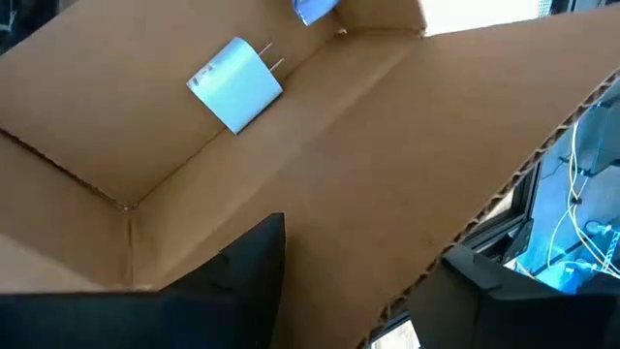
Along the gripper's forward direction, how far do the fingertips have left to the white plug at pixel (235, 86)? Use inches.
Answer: 4.1 inches.
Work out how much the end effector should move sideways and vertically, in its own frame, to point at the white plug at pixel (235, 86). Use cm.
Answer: 5.6 centimetres left, then 3.8 centimetres up.
